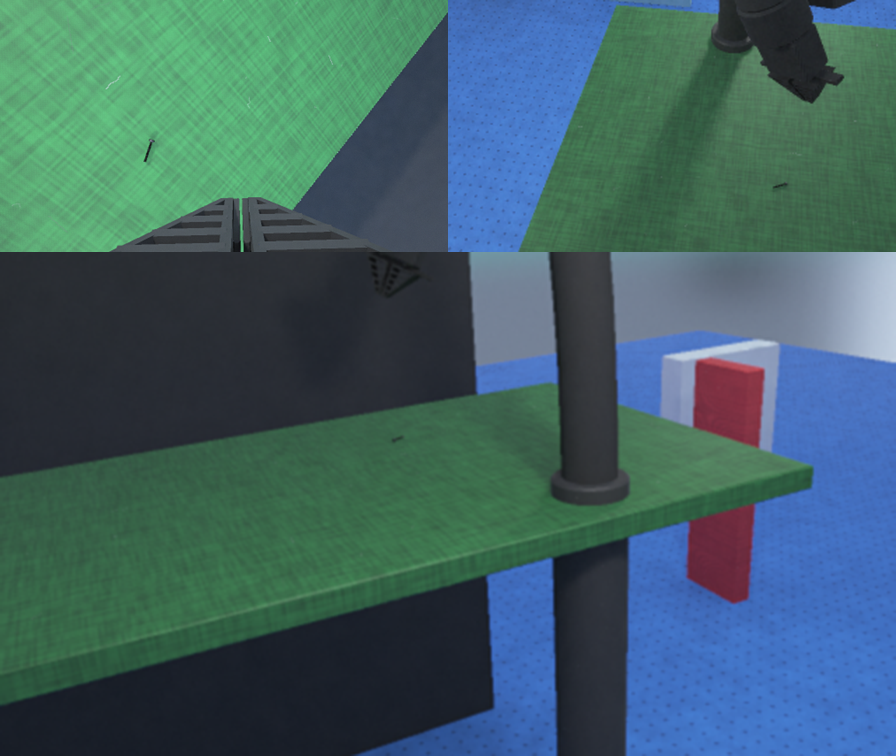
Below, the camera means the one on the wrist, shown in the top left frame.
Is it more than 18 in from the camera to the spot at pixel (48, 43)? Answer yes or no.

No.

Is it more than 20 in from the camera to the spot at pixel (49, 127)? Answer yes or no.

No.

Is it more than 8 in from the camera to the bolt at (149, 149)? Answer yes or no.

Yes.

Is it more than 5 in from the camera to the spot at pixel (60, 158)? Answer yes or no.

Yes.

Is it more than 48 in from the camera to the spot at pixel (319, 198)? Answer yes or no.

No.

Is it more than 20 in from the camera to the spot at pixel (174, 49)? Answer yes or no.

No.

